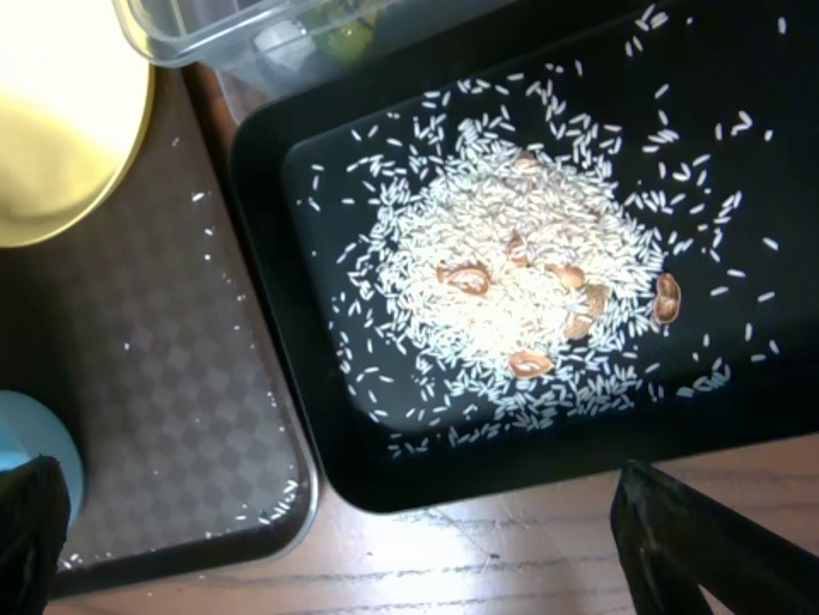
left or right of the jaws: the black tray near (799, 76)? Right
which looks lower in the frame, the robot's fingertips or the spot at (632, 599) The spot at (632, 599)
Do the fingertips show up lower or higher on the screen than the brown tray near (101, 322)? Lower
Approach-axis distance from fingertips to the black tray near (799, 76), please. 6.5 inches
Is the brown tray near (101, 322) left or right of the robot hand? Left
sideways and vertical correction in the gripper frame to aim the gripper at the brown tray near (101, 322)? 5.2 inches to the left, 2.7 inches down
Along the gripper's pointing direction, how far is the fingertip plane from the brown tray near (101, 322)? 8.2 inches
